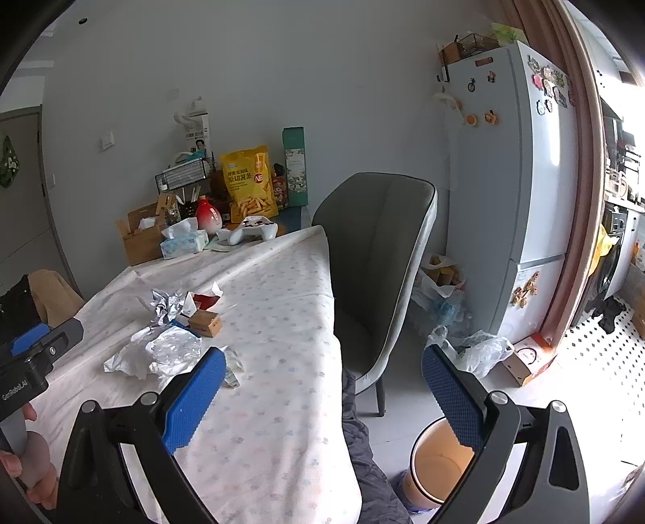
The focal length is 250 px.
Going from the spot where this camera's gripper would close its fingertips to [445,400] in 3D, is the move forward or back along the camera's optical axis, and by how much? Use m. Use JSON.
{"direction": "back", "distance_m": 0.049}

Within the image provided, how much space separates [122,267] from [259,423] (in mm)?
1530

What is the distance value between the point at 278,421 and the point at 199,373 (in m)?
0.183

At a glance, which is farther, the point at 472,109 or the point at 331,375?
the point at 472,109

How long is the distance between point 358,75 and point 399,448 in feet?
5.164

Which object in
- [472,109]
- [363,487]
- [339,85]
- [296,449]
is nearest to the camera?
[296,449]

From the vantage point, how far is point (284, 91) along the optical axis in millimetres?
867

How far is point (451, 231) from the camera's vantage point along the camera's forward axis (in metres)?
1.181

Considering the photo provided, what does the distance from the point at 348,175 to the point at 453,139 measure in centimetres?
55.8

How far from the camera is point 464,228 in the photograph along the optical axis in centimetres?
105.6

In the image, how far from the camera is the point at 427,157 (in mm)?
1034

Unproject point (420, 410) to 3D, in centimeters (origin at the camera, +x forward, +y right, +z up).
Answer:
(88.1, 41.3, -56.6)

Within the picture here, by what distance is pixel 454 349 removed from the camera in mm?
951

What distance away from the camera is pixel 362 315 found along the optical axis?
2.552 ft

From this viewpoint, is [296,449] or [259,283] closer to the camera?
[296,449]

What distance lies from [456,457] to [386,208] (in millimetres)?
780

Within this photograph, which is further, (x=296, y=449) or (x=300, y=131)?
(x=300, y=131)

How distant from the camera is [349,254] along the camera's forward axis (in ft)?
2.545

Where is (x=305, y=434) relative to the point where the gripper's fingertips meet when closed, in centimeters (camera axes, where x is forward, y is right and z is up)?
(8.2, -1.8, -12.1)

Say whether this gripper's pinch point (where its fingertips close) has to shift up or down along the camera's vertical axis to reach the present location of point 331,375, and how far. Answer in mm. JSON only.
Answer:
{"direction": "down", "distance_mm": 85}

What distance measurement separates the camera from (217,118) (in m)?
0.888

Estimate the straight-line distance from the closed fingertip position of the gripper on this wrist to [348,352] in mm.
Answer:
569

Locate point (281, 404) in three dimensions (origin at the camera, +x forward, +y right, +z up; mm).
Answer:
(246, -45, -141)

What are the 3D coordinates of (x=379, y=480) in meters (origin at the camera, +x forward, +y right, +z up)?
(0.262, 0.082, -0.296)

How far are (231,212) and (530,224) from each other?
1151 mm

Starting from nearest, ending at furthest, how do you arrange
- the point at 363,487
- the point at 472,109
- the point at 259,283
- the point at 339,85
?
the point at 363,487 < the point at 259,283 < the point at 472,109 < the point at 339,85

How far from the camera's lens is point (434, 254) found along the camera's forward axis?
1253 mm
